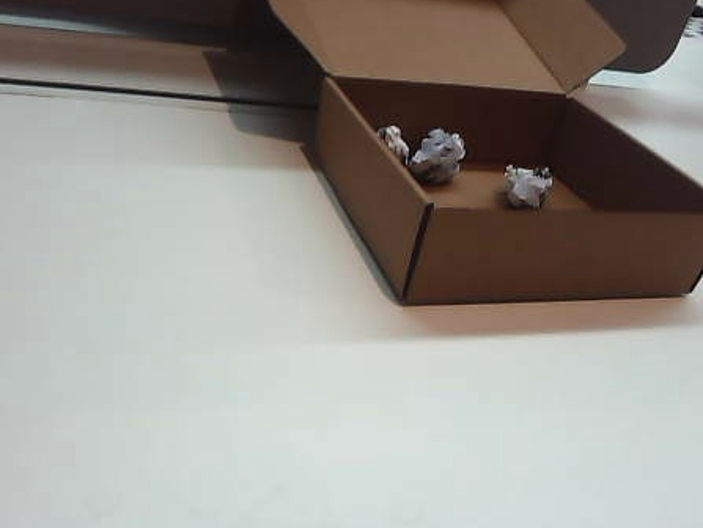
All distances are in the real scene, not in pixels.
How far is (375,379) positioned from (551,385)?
9.3 cm

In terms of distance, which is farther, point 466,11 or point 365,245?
point 466,11

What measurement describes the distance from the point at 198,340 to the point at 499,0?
514 millimetres

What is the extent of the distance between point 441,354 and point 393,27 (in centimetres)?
35.1

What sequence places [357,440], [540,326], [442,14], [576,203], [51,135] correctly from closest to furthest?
[357,440] < [540,326] < [51,135] < [576,203] < [442,14]

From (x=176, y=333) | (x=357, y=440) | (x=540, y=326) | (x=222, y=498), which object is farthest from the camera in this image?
(x=540, y=326)

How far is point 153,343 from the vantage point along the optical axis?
32.9 centimetres

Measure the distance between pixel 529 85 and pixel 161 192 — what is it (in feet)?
1.045

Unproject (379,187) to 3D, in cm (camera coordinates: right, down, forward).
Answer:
(1.6, -4.4, 41.4)

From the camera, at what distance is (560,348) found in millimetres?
388

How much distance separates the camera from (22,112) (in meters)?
0.505

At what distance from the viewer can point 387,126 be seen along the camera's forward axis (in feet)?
1.794

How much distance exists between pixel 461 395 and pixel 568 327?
0.101m

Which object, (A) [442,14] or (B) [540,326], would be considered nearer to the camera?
(B) [540,326]

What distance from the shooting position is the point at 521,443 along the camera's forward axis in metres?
0.319

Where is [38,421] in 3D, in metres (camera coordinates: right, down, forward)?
(-0.123, 0.062, 0.277)

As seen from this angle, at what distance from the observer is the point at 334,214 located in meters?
0.466

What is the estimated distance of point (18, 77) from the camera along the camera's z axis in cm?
55.2

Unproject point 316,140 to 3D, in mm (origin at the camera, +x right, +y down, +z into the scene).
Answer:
(-25, -90, 525)

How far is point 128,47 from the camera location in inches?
25.56

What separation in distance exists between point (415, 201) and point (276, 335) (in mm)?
99

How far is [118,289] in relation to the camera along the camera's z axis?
358 mm

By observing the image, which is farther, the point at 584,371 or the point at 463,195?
the point at 463,195
